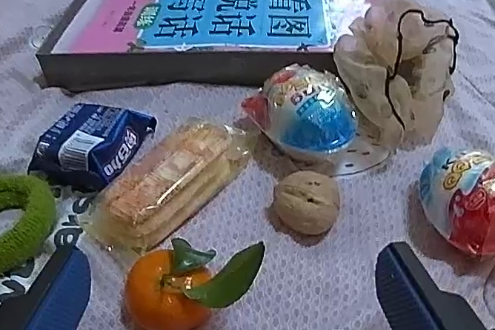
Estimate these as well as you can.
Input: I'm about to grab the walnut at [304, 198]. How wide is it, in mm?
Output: 34
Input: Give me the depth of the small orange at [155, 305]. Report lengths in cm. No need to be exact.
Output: 17
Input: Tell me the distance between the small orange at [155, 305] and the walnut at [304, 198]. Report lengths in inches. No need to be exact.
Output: 4
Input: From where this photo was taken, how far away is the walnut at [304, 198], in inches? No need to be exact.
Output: 9
